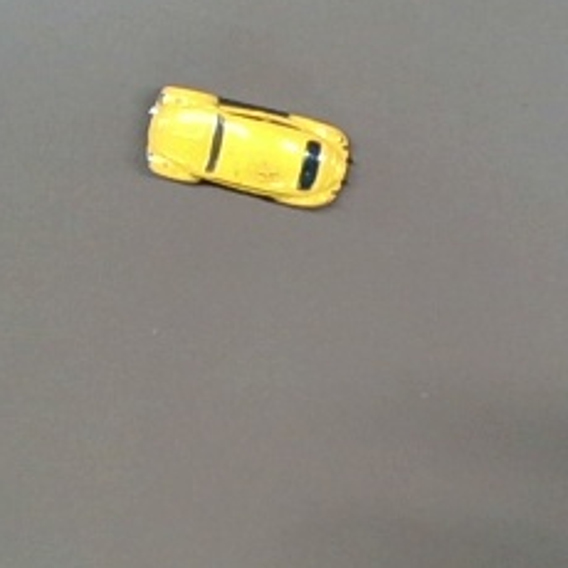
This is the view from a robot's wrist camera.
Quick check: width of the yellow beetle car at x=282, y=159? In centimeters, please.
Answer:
4.4
